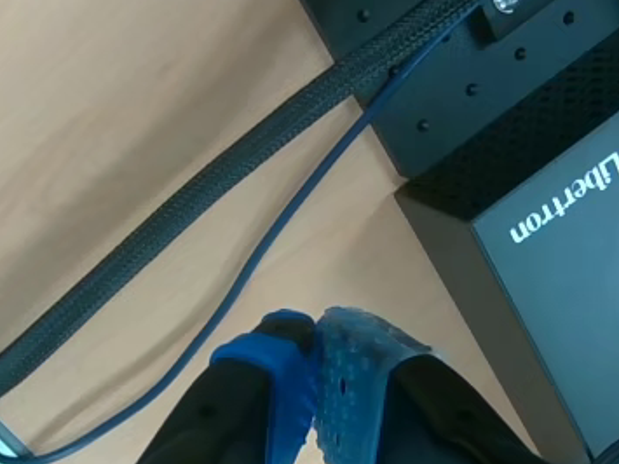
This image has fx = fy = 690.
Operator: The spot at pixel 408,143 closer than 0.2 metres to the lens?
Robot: No.
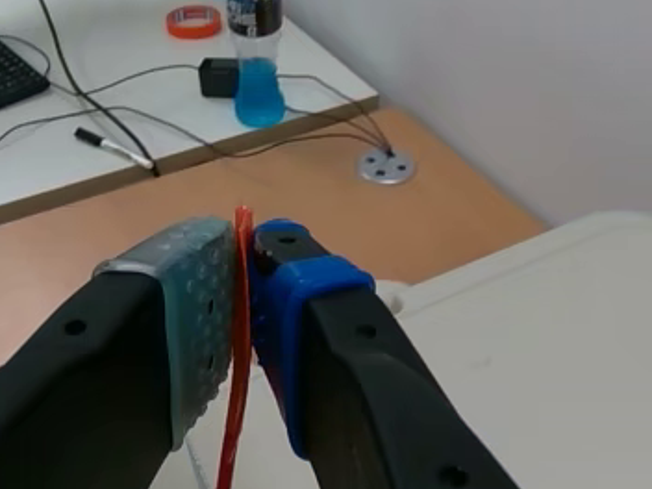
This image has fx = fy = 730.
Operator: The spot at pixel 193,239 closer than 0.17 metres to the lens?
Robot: Yes.
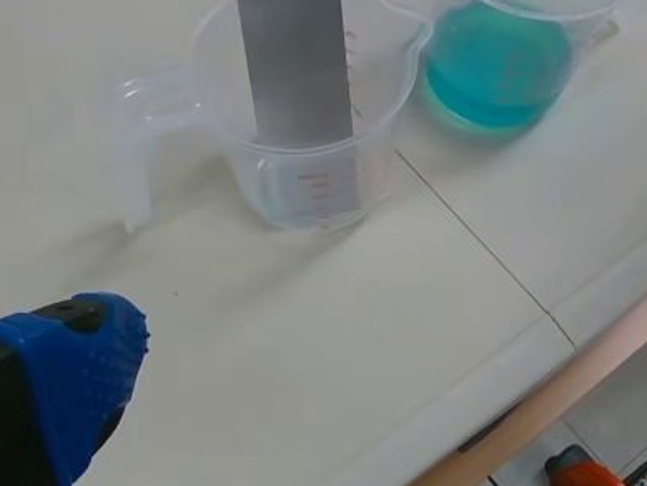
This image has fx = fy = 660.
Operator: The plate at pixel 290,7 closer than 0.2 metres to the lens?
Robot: No.
